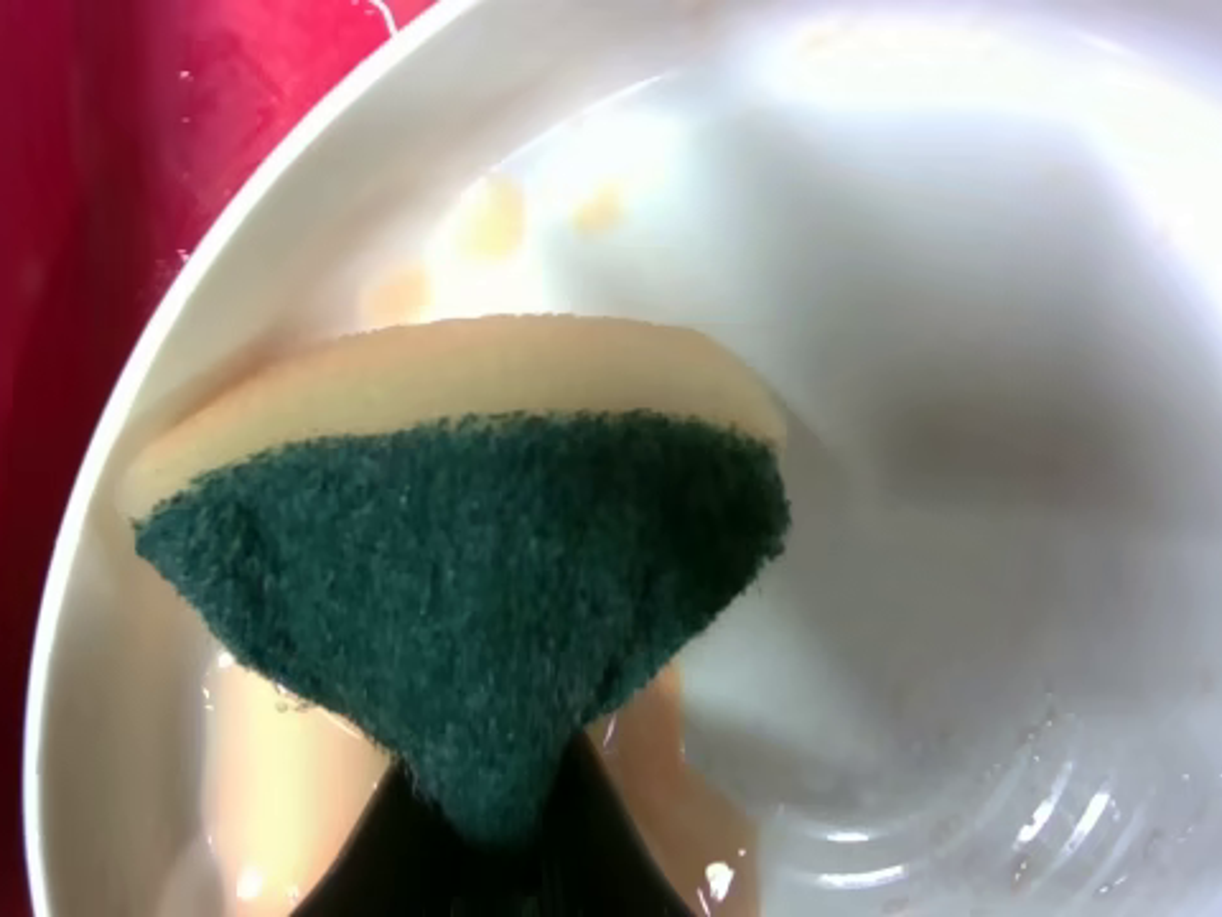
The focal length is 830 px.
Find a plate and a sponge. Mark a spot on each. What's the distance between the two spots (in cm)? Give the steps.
Plate: pixel (968, 205), depth: about 8.8 cm
Sponge: pixel (464, 510), depth: about 7.2 cm
Difference across the image: about 6.2 cm
Depth difference = 8.8 - 7.2 = 1.6 cm
Total distance = sqrt(difference across the image^2 + depth difference^2) = sqrt(6.2^2 + 1.6^2) = 6.4 cm
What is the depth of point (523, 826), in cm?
7.5
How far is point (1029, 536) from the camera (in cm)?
10.2
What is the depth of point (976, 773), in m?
0.11
